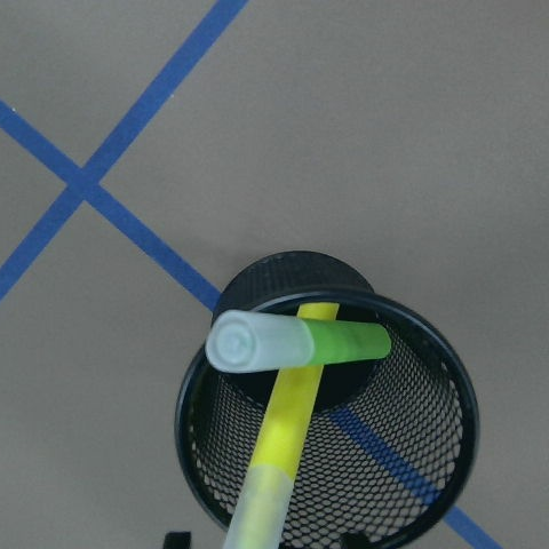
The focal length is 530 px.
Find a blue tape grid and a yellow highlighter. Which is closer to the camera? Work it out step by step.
Blue tape grid: at (84, 180), depth: about 24.2 cm
Yellow highlighter: at (259, 517), depth: about 15.1 cm
Depths: 15.1 < 24.2
Answer: yellow highlighter
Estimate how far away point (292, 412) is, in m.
0.176
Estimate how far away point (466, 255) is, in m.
0.237
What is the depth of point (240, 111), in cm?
23.2
